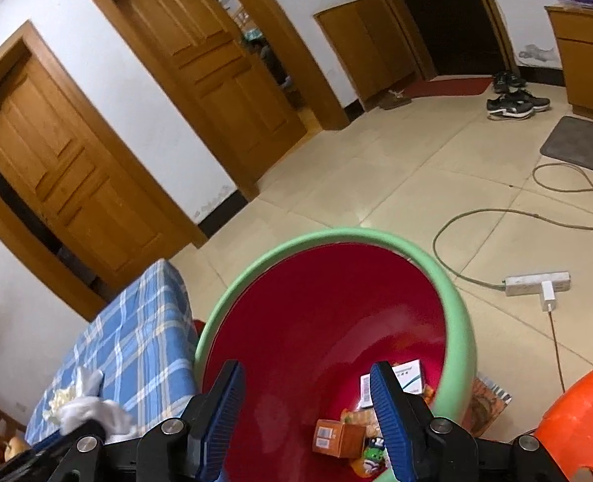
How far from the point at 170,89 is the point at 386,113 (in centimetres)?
145.2

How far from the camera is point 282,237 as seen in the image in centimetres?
145.4

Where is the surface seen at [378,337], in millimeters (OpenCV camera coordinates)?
(102, 118, 356)

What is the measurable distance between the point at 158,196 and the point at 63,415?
1.79 metres

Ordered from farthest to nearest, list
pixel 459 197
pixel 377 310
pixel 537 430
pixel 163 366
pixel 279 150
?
pixel 279 150, pixel 459 197, pixel 377 310, pixel 163 366, pixel 537 430

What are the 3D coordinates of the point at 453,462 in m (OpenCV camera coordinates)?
(0.037, 0.051, 0.051)

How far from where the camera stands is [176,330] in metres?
0.29

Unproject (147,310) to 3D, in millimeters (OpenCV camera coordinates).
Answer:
(-191, 82, 350)

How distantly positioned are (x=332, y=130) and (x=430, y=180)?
1283mm

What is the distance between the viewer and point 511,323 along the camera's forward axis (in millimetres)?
585

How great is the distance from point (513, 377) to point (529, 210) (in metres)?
0.58

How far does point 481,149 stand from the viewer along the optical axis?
45.50 inches

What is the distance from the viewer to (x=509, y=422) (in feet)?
1.40

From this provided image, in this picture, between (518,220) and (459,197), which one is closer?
(518,220)

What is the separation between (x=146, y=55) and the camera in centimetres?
141.6

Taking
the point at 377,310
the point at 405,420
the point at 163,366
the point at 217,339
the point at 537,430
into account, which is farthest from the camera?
the point at 377,310

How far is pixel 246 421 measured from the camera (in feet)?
0.91

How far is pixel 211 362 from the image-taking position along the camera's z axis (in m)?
0.27

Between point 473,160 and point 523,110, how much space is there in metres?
0.52

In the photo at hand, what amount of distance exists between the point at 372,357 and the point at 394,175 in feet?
3.71

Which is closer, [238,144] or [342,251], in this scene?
[342,251]

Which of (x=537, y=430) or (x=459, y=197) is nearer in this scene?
(x=537, y=430)

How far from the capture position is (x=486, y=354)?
57.3 cm
